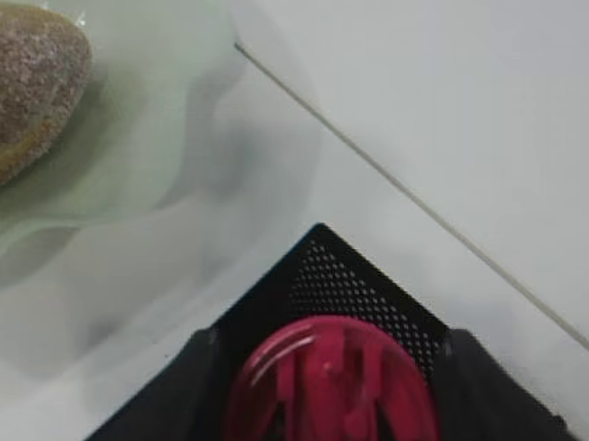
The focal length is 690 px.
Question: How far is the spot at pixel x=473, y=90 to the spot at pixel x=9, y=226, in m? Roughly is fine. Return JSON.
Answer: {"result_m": 0.22}

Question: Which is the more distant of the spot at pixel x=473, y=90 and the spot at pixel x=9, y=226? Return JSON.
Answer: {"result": "spot at pixel x=473, y=90"}

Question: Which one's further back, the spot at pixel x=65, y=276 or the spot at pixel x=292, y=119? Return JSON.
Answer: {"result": "spot at pixel x=292, y=119"}

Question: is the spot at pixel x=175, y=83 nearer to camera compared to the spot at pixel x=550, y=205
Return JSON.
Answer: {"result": true}

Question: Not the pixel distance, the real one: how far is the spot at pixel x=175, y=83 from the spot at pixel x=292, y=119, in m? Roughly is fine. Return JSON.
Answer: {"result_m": 0.07}

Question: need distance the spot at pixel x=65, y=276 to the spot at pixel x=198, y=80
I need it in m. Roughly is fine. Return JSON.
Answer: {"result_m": 0.09}

